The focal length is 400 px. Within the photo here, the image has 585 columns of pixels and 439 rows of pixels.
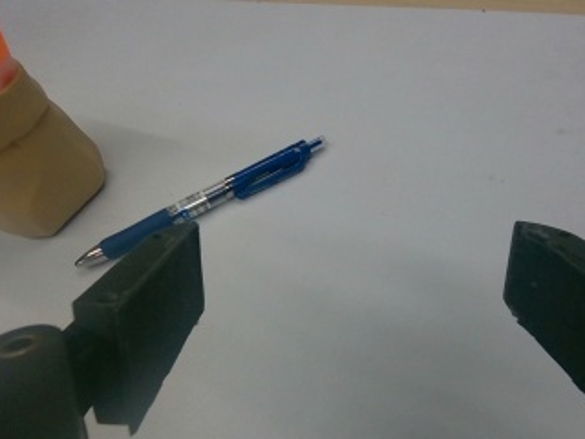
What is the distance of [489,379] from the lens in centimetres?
14.3

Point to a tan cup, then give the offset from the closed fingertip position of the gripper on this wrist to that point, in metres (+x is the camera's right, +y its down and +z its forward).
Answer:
[17, 165], offset (-0.151, -0.033, 0.091)

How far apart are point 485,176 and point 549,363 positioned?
9.4 centimetres

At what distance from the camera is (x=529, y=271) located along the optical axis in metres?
0.085

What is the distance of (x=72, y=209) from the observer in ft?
0.773

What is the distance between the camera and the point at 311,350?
16.5cm

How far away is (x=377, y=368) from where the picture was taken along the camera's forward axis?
0.155 m

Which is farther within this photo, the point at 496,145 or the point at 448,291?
the point at 496,145

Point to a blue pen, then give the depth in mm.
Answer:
(207, 200), 217 mm

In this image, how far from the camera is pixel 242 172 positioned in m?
0.220

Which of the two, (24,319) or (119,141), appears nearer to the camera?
(24,319)

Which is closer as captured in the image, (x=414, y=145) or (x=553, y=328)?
(x=553, y=328)

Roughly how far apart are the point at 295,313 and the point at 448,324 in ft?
0.213

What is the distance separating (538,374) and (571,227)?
0.071 meters

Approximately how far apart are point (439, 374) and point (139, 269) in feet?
0.401

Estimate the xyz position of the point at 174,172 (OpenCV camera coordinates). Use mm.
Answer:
(-72, -29, 248)

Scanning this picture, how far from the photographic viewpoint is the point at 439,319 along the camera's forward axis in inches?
6.33

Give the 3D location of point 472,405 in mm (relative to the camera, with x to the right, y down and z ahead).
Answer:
(66, 68, 140)

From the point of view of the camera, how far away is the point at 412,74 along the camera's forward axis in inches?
10.21
